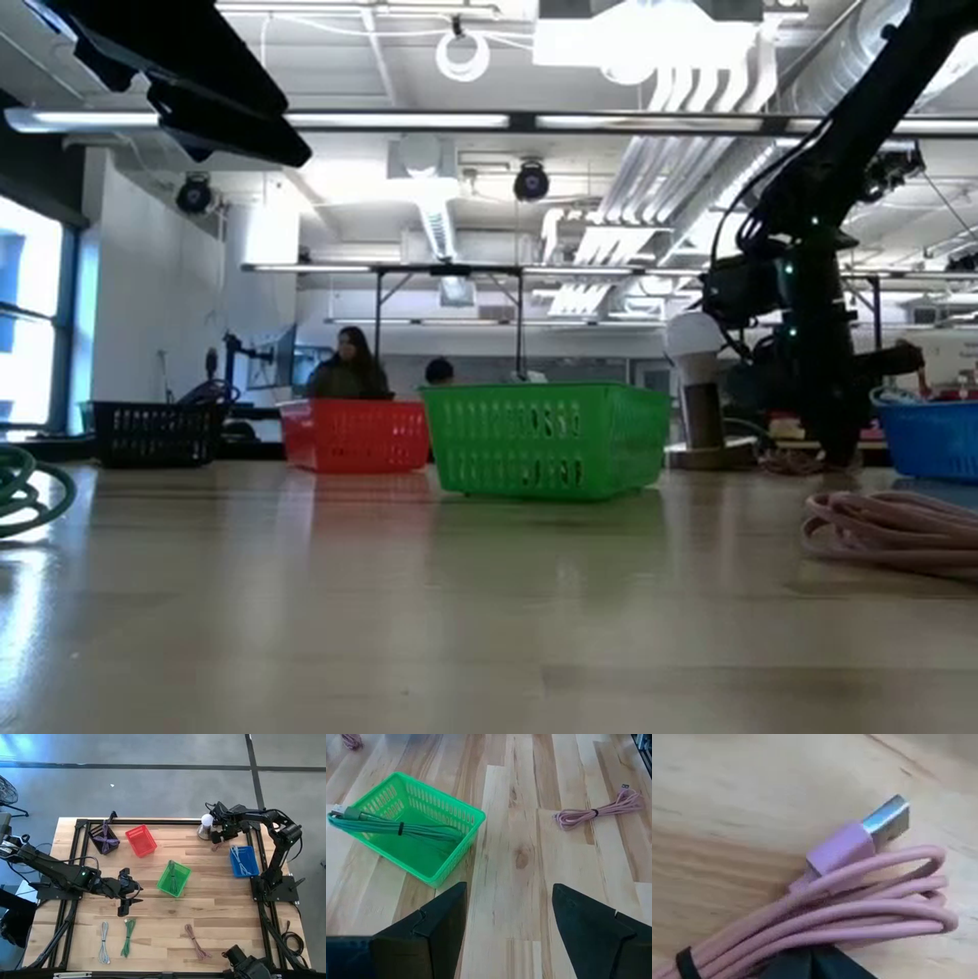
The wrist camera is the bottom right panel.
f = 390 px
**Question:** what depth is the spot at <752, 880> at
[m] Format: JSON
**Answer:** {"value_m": 0.091}

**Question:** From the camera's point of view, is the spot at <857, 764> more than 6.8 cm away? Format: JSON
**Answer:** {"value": true}

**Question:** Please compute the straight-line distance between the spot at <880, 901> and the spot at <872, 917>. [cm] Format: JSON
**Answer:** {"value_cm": 0.5}

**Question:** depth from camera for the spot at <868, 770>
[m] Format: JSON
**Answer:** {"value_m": 0.096}

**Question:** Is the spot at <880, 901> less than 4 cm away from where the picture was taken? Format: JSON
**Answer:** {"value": false}

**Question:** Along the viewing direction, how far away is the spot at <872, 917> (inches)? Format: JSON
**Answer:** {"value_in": 3.8}

